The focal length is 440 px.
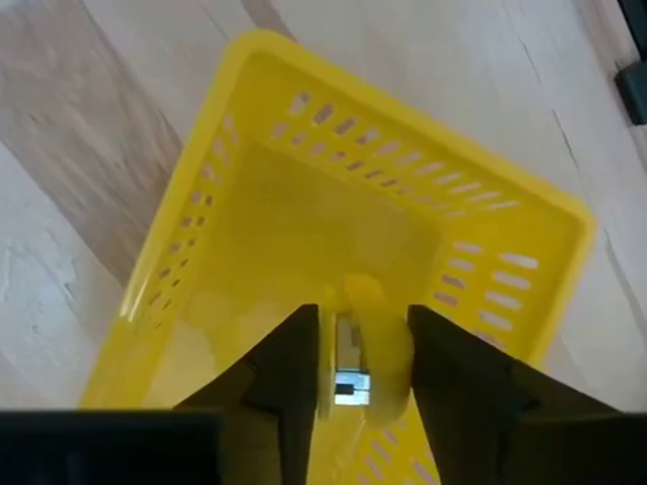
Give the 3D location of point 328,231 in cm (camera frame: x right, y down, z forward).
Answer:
(0.2, -0.4, 16.4)

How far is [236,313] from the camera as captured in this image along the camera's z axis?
16.0 centimetres

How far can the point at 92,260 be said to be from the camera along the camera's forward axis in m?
0.147

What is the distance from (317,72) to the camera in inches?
3.98

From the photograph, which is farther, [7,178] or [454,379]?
[7,178]

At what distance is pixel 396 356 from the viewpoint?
9.4cm

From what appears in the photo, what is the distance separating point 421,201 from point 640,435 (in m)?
0.128

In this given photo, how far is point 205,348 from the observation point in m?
0.158

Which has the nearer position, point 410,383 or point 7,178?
point 410,383

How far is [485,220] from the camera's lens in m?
0.148

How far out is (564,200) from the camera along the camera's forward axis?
122 millimetres

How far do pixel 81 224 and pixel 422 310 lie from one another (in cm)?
11.4

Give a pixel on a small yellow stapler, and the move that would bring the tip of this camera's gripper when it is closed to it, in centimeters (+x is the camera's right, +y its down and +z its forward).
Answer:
(361,342), offset (-0.2, 0.2, -1.5)

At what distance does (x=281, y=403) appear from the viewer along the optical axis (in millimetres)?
60

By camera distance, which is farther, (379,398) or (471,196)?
(471,196)

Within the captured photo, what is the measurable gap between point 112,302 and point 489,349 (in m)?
0.125

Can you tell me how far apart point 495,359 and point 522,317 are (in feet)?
0.213

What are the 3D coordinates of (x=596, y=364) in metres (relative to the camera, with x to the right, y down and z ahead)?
(0.131, 0.059, 0.206)
